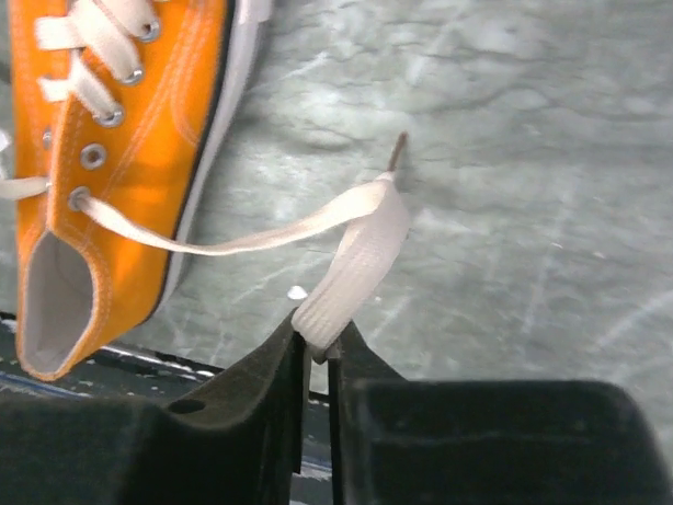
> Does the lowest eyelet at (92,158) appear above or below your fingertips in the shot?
Above.
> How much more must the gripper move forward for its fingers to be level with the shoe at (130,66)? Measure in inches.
2.7 inches.
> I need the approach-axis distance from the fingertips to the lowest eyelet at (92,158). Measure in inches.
2.3 inches.
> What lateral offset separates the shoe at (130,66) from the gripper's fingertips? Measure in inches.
2.5 inches left.
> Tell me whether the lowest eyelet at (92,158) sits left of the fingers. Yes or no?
Yes.
